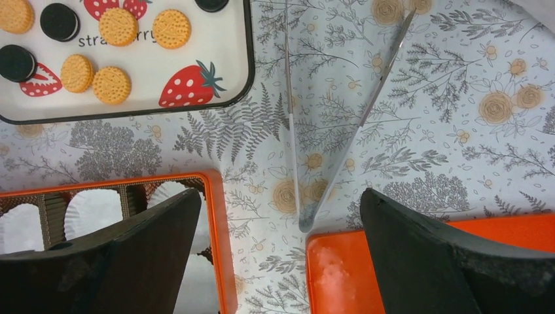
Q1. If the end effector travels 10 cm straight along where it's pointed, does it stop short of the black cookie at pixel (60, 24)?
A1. Yep.

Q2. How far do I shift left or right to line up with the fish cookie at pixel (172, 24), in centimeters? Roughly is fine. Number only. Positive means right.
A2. -13

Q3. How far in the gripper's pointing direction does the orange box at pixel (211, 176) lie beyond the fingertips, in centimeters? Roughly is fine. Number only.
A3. 12

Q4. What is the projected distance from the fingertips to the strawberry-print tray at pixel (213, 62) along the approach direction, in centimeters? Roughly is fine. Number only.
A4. 25

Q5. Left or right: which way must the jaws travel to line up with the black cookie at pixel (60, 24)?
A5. left

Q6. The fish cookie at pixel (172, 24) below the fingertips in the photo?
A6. Nope.

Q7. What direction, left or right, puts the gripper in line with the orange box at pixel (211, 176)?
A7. left

